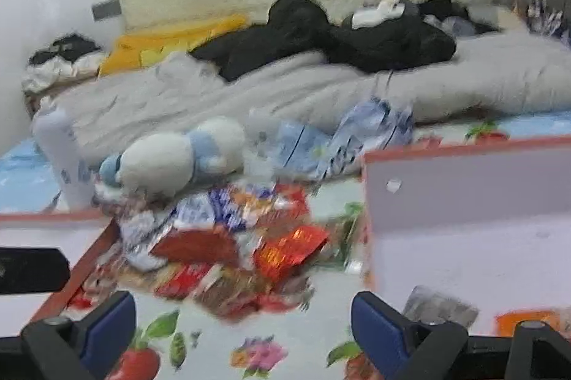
Let me know the depth of the plush toy located at (160, 164). (in cm) Approx. 73.8 centimeters.
Report the longest visible dimension of the plush toy located at (160, 164). (in cm) Approx. 26.1 centimeters.
How wide is the plush toy located at (160, 164) from the gripper's point of view? (in cm) Approx. 9.9 centimeters.
